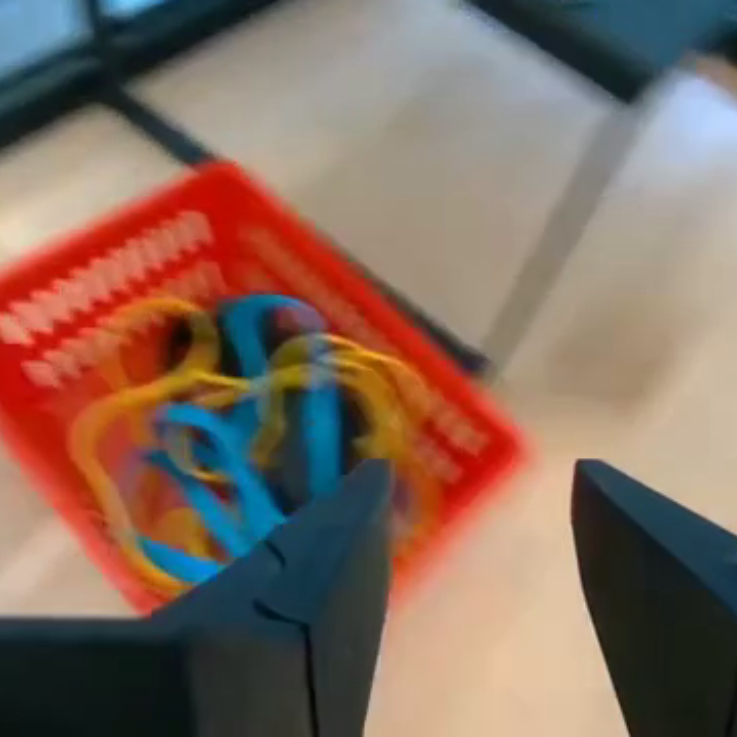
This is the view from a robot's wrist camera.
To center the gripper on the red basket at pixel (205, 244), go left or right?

left

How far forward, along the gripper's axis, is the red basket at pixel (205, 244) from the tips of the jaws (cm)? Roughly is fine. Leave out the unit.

15

